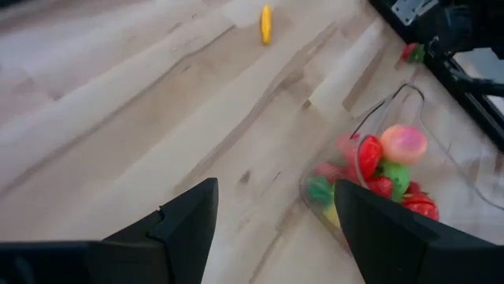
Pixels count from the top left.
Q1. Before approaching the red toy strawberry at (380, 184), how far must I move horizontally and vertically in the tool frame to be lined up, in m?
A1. right: 0.141 m and down: 0.093 m

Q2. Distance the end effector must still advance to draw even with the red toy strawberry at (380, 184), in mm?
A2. approx. 174 mm

